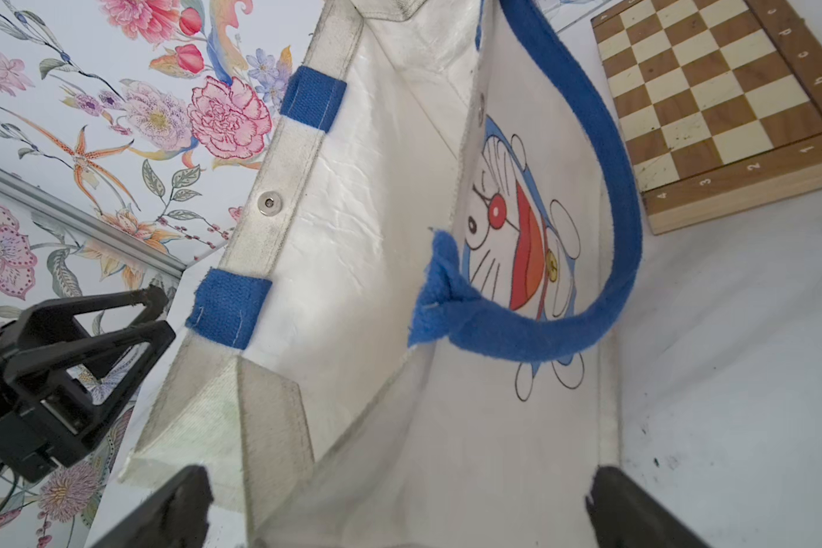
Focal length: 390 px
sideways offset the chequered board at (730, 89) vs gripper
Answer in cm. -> 24.0 cm right
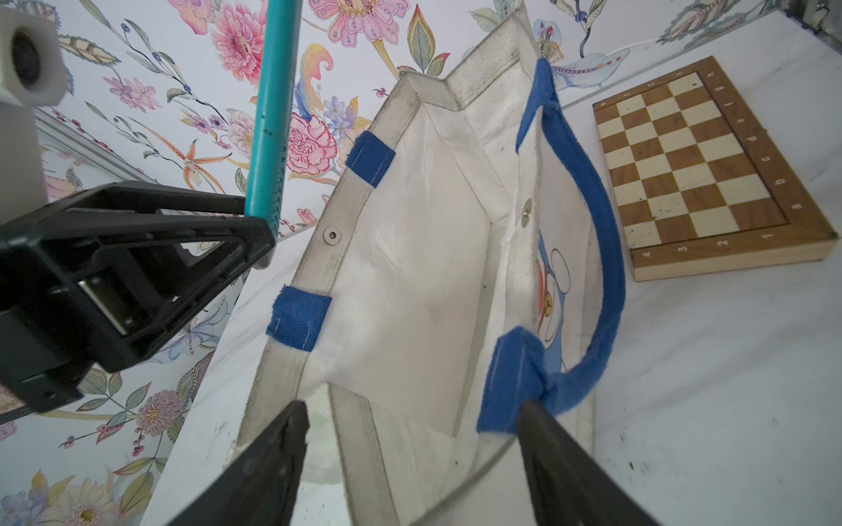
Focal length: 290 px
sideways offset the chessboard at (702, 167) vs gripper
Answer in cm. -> 27.9 cm right
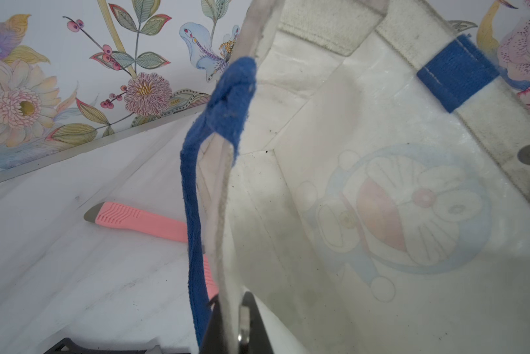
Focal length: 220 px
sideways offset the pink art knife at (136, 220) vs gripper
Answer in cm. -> 14.4 cm left
